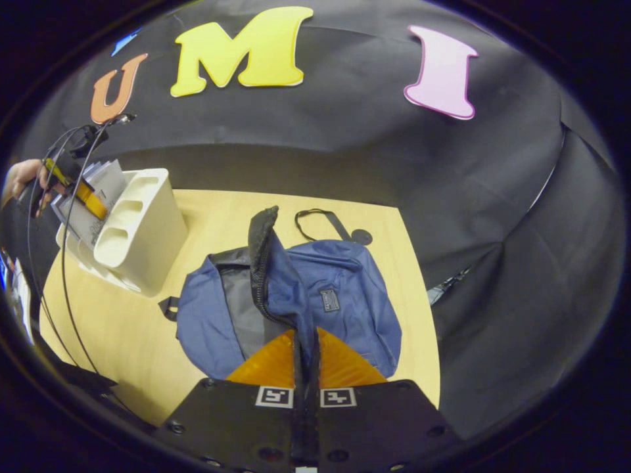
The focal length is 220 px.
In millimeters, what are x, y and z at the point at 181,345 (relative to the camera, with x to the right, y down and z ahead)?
(-232, 209, 275)

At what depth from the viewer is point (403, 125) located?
38.8 centimetres

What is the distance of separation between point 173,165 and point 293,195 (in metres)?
0.388

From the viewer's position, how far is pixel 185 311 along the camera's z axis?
1.027ft

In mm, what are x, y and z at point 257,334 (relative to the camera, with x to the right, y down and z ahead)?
(-89, 171, 297)

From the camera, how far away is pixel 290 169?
0.532 m

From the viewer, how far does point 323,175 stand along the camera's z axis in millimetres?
545

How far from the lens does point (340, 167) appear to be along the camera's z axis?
0.515 m

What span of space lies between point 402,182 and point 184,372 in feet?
2.296

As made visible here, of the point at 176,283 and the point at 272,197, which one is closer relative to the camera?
the point at 176,283

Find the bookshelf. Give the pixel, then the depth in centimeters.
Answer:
(141, 236), 29.3 centimeters

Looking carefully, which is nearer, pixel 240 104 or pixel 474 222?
pixel 240 104

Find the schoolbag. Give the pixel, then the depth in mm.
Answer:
[342, 295], 372 mm

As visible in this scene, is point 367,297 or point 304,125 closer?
point 367,297

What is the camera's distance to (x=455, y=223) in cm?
56.1

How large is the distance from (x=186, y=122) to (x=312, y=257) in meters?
0.503

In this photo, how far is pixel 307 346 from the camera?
11.0 cm

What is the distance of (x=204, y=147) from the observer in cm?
47.1

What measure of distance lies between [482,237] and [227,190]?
81.7 cm
